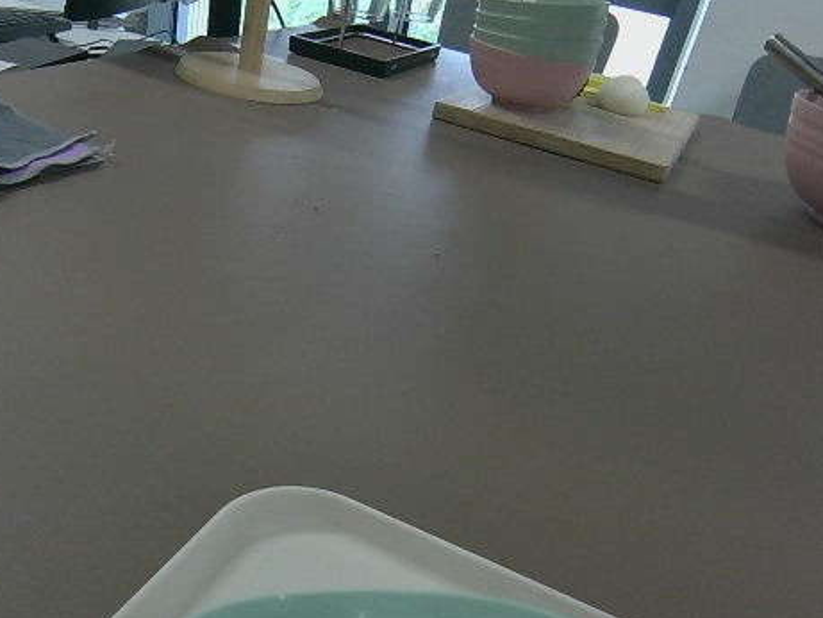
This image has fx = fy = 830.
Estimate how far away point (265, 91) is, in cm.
79.3
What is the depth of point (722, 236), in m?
0.674
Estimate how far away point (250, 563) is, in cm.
27.3
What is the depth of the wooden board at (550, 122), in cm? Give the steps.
True size ≈ 25.4 cm
Edges: (439, 100), (682, 149)
Size in pixels = sqrt((682 - 439)^2 + (149 - 100)^2) = 248 px
Distance from the camera = focal length * true size / size in pixels = 830 * 25.4 / 248 = 85.0 cm
